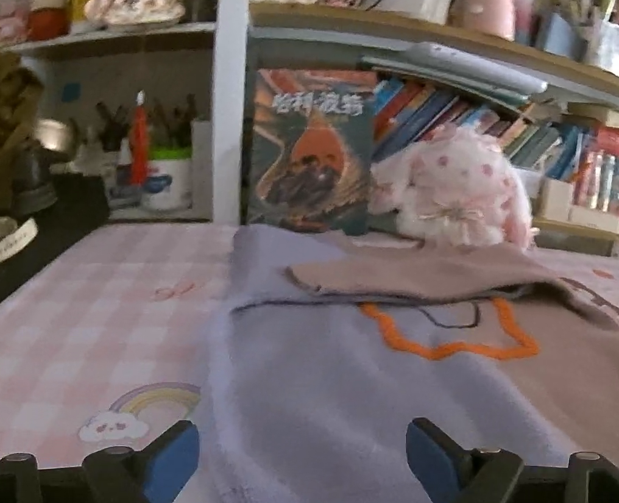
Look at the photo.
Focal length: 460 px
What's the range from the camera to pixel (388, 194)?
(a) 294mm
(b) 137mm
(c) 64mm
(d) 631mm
d
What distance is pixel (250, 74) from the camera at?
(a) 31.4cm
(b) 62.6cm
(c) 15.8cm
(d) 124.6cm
b
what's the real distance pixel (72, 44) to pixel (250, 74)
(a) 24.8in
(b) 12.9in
b
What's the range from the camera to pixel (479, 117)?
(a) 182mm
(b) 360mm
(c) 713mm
c
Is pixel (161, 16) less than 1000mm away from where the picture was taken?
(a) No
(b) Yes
b
